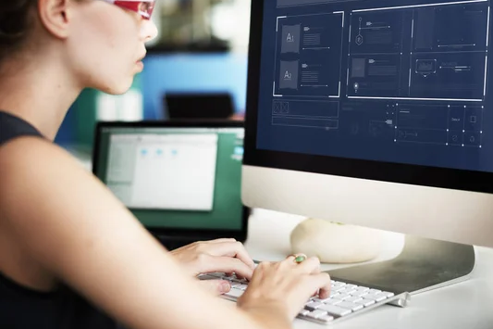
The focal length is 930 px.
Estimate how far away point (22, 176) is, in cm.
94.7
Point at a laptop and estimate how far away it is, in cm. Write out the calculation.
Location: (176, 177)
Edge pixels: (94, 138), (248, 210)
Apparent span = sqrt((248 - 94)^2 + (210 - 138)^2) = 170 px
Actual span ≈ 29.5 cm
Depth = focal length * actual span / apparent span = 930 * 29.5 / 170 = 161.4 cm
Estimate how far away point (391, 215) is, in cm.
126.2
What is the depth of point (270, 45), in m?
1.423
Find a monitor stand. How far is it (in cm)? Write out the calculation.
Location: (415, 267)
Edge pixels: (332, 278), (474, 258)
Apparent span = sqrt((474 - 332)^2 + (278 - 258)^2) = 143 px
Actual span ≈ 20.6 cm
Depth = focal length * actual span / apparent span = 930 * 20.6 / 143 = 134.0 cm
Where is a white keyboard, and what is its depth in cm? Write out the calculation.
Location: (330, 306)
Edge pixels: (199, 278), (404, 306)
Apparent span = sqrt((404 - 199)^2 + (306 - 278)^2) = 207 px
Actual span ≈ 25.6 cm
Depth = focal length * actual span / apparent span = 930 * 25.6 / 207 = 115.0 cm
